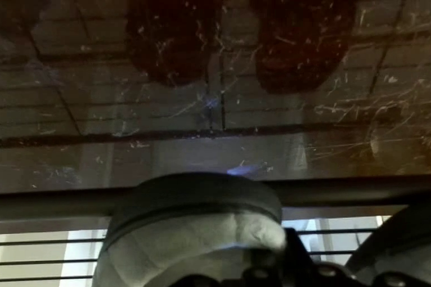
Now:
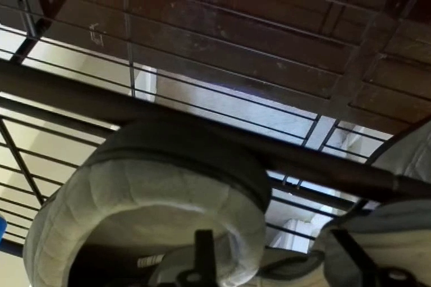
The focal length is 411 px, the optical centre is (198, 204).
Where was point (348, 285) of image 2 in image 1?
on the gripper
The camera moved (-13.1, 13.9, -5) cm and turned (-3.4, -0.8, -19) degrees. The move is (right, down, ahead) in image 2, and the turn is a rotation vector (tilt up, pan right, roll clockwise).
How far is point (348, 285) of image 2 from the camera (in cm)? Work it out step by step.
Same point in image 1: it moves with the camera, so can't triangulate
Depth ≈ 14.6 cm
